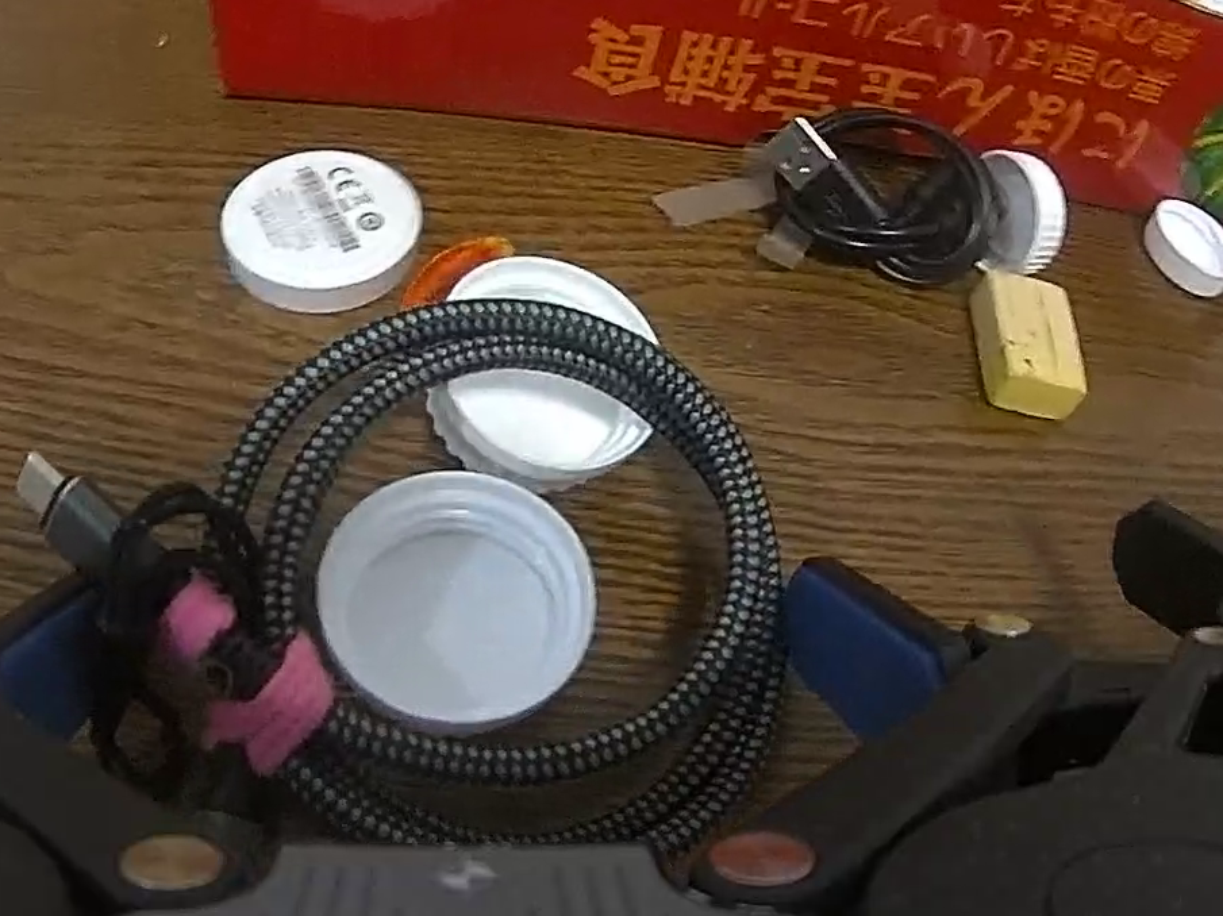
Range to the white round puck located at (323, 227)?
It's about 7.9 inches away.
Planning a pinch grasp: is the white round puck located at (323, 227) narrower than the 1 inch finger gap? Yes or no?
no
